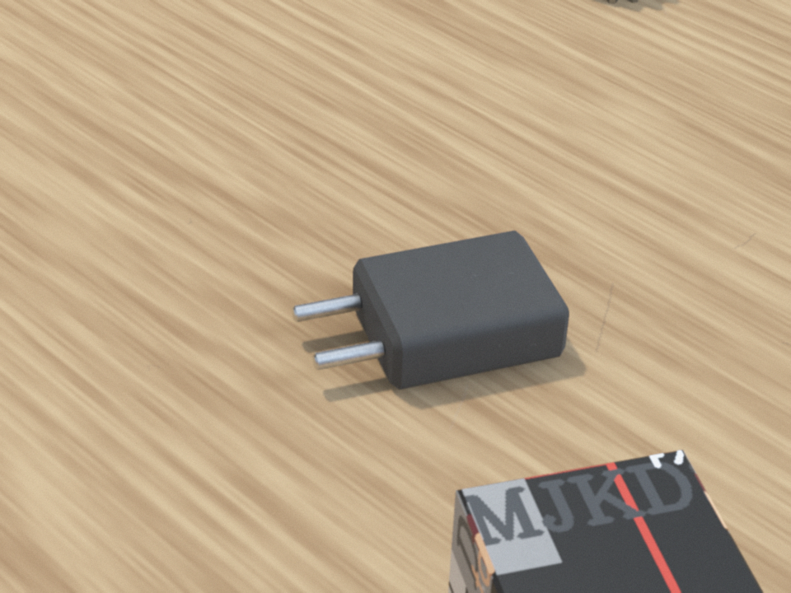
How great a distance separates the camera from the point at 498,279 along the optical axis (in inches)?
16.60

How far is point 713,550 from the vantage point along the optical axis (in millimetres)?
263

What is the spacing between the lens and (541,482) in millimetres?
273

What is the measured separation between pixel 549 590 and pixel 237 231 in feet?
0.74

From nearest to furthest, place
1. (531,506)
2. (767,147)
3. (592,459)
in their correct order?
(531,506) < (592,459) < (767,147)

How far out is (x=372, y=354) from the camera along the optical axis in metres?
0.41

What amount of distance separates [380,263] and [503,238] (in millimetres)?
34

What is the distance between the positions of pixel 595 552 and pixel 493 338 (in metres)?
0.15

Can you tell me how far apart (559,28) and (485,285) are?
16.2 cm

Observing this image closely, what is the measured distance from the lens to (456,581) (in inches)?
11.06

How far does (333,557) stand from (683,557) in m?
0.13

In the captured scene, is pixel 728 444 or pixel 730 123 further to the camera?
pixel 730 123

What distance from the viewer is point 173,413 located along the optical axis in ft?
1.33

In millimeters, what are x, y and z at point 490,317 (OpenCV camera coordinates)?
(24, 5, 410)

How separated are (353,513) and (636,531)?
127 millimetres

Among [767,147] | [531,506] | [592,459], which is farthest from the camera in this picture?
[767,147]

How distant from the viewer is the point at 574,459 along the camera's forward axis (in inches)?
15.65

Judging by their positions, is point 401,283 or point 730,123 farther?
point 730,123

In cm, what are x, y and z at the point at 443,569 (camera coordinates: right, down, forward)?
(1.1, 6.1, 37.0)

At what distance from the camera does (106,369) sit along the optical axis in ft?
1.37

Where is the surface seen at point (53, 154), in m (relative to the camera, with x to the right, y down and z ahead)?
(-0.101, -0.042, 0.489)

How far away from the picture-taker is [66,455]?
15.50 inches
